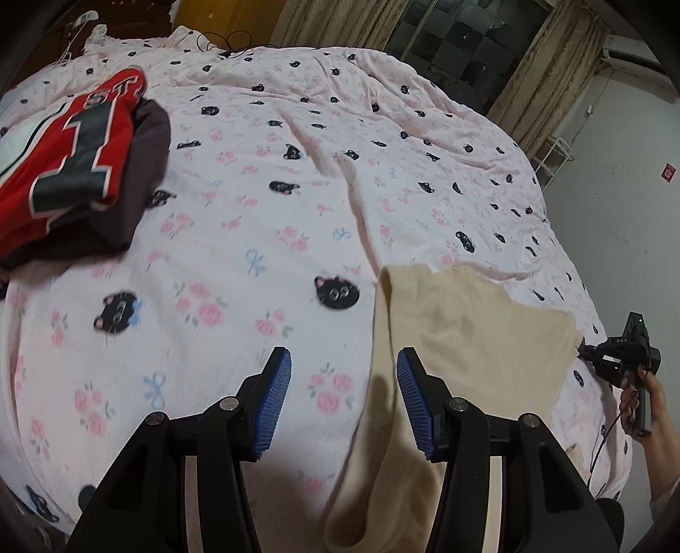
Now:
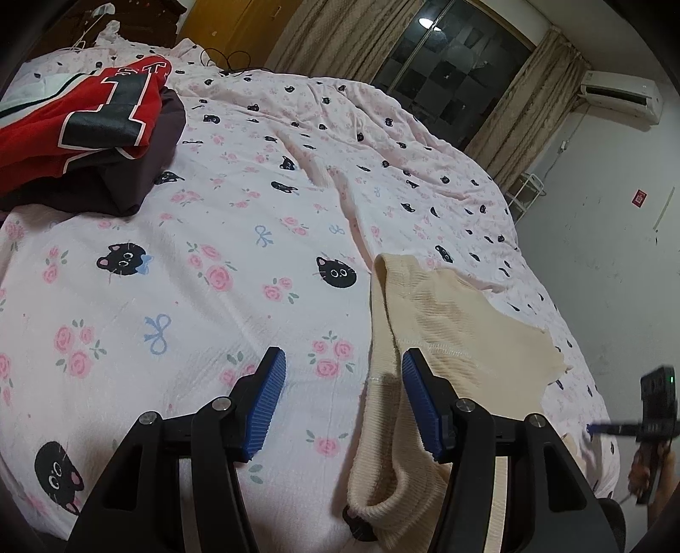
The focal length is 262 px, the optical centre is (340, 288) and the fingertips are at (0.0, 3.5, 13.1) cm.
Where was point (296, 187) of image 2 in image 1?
[298, 184]
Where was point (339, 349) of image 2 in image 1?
[338, 382]
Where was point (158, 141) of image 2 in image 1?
[138, 167]
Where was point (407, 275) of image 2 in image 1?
[414, 290]
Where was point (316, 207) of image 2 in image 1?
[319, 209]
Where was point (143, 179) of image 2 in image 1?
[129, 215]
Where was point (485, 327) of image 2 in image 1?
[502, 333]
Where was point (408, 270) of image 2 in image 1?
[416, 284]
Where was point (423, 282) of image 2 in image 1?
[433, 295]
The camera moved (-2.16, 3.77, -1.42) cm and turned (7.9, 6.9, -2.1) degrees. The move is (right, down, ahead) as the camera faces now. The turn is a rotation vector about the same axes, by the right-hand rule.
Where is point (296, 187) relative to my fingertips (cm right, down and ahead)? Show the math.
In image 1: (298, 184)
Lens distortion: small
Corrected for the turn = (298, 184) rotated by (-7.9, -6.9, 2.1) degrees = (271, 220)
Shift in y = 220 - 187 = 33 px
Pixels from centre = 220 - 288 = -68 px
Depth = (focal length × move down - pixels from centre × move ahead) / shift = (262 × 3.77 - (-68) × (-1.42)) / 33 = (987.74 - 96.56) / 33 = 891.18 / 33 = 27.0 cm
Right of the camera ≈ -4.9 cm
Down from the camera ≈ -11.1 cm
From the fingertips = (right, down, depth) - fingertips = (-4.9, -11.1, 27.0) - (0.0, 3.5, 13.1) = (-4.9, -14.6, 13.9) cm
Would closing now pinch that exact spot? no
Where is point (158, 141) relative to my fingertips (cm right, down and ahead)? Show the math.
In image 1: (138, 167)
Lens distortion: too large to triangulate
Estimated depth ≈ 14.6 cm
Right of the camera ≈ -14.5 cm
Down from the camera ≈ -11.7 cm
From the fingertips = (right, down, depth) - fingertips = (-14.5, -11.7, 14.6) - (0.0, 3.5, 13.1) = (-14.5, -15.2, 1.5) cm
Would closing now pinch that exact spot? no
